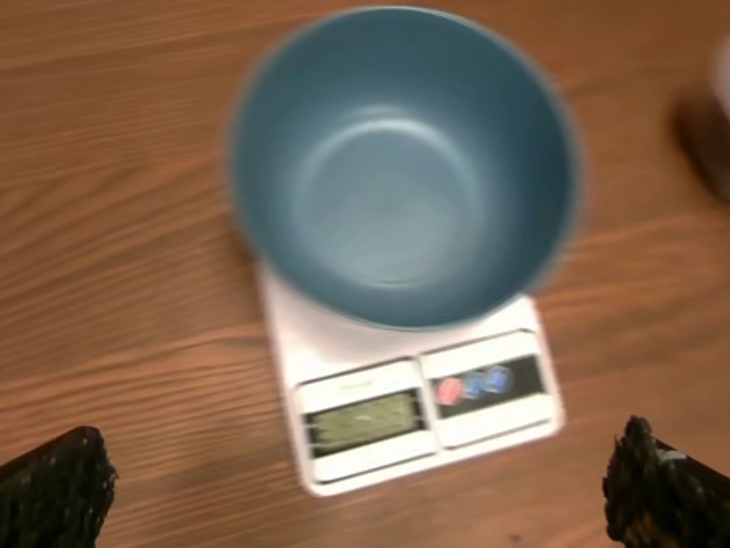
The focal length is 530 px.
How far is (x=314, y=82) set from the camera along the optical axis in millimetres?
284

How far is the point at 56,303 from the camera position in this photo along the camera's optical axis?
0.313 meters

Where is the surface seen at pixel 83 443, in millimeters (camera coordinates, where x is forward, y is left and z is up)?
(89, 47, -28)

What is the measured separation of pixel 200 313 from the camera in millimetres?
319

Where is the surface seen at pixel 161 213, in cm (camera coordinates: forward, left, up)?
(33.5, 12.9, 3.8)

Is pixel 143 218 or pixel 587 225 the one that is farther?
pixel 587 225

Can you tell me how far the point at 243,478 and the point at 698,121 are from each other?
386 millimetres

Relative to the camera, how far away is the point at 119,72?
36.2 centimetres

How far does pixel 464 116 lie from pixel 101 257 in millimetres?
234

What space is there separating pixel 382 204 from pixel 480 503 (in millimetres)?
182

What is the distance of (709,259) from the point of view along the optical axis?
1.187ft

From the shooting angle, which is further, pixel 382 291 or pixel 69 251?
pixel 69 251

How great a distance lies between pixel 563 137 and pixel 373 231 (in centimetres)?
11.3

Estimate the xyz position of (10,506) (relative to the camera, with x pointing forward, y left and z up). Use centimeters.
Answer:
(7.1, 4.8, -3.1)

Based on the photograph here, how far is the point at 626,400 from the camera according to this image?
0.328m

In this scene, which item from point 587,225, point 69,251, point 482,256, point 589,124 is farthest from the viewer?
point 589,124

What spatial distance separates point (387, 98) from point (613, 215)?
0.179 m

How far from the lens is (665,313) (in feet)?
1.139

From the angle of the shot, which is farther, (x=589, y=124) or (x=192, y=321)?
(x=589, y=124)

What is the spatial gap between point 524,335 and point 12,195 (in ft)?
1.073

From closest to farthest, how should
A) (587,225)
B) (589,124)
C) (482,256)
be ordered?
1. (482,256)
2. (587,225)
3. (589,124)

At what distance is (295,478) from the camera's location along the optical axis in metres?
0.297

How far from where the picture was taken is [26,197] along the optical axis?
1.083 ft
